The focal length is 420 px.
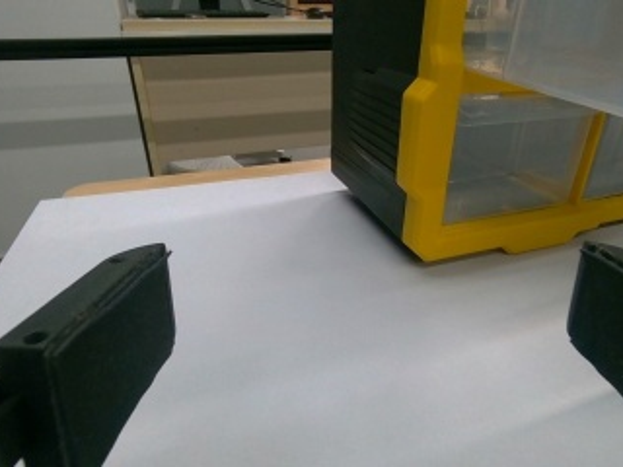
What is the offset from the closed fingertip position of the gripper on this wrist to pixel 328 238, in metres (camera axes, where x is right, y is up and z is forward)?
(-0.001, 0.004, 0.194)

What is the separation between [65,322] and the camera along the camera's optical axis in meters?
0.07

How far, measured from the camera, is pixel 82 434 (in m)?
0.07

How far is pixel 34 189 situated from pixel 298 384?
1.36 meters

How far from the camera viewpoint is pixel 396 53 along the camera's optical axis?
0.789 feet

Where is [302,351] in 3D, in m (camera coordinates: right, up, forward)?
(-0.004, -0.057, 0.206)

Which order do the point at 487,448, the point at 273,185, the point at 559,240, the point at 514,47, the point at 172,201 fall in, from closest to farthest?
the point at 487,448 < the point at 514,47 < the point at 559,240 < the point at 172,201 < the point at 273,185

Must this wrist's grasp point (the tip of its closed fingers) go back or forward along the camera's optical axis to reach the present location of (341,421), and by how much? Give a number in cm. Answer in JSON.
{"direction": "forward", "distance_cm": 5.8}

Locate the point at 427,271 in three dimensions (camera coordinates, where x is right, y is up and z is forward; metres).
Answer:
(0.074, -0.024, 0.268)

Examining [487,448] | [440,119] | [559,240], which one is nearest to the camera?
[487,448]

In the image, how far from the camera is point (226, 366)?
0.652ft

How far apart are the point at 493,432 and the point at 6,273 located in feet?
0.96

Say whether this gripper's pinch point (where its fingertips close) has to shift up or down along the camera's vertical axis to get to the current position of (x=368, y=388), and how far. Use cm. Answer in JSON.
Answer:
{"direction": "down", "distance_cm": 6.1}

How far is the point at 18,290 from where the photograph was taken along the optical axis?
255 millimetres

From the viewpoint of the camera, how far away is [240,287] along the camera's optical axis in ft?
0.84

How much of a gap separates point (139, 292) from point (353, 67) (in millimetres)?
260

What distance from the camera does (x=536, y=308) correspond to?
0.23 m

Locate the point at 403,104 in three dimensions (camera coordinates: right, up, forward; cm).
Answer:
(4.9, 6.8, 22.2)

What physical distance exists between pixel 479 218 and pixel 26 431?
0.868 ft

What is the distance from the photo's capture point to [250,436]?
0.17m

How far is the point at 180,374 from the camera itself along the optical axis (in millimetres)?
194

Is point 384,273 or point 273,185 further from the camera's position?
point 273,185

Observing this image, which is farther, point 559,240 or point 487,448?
point 559,240

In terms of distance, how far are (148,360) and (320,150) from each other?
1477 millimetres

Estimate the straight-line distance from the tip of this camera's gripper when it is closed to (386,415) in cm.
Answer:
9.1

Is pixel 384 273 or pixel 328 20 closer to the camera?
pixel 384 273

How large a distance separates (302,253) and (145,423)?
0.482ft
